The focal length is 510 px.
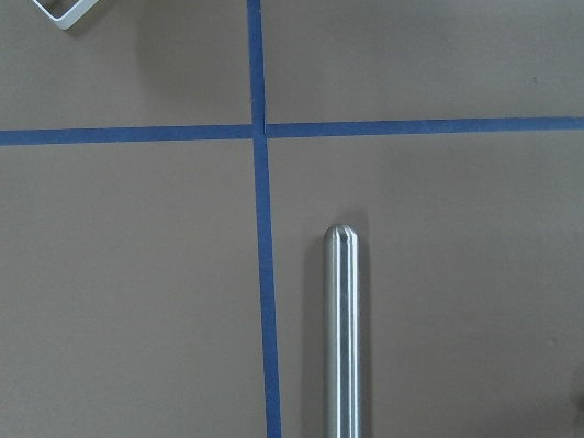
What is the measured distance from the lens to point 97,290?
1.089ft

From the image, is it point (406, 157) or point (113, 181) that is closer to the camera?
point (113, 181)

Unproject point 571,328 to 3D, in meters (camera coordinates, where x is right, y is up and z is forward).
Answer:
(0.203, -0.080, 0.376)

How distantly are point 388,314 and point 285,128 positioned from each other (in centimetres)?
14.7

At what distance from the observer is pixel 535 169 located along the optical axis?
378 millimetres

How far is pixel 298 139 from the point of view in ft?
1.165

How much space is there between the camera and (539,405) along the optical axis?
37.0cm

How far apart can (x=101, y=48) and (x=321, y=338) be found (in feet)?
0.807

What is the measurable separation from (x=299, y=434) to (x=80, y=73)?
0.284 meters

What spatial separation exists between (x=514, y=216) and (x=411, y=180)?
3.18 inches

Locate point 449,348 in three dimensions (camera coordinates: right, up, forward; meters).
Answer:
(0.111, -0.091, 0.363)

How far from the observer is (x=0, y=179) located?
0.327 m

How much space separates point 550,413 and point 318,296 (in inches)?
7.45

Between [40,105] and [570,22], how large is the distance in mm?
383

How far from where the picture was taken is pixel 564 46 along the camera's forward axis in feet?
1.265

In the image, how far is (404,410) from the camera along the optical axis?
35.7 cm

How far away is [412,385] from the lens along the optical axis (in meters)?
0.358

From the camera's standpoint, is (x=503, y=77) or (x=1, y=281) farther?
(x=503, y=77)

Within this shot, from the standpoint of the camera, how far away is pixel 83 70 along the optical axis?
13.27 inches

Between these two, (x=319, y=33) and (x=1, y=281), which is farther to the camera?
(x=319, y=33)

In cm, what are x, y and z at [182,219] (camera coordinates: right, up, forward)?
(-7.4, 0.0, 34.2)
